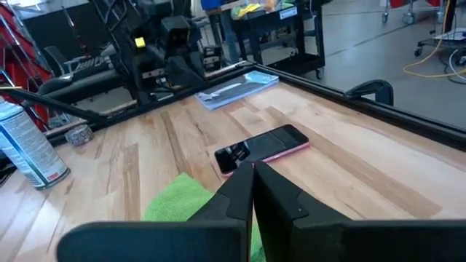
Quick one: the phone relative to the gripper fingertips, in millimeters, axes x right, y down, z forward?
(74, -4, 293)
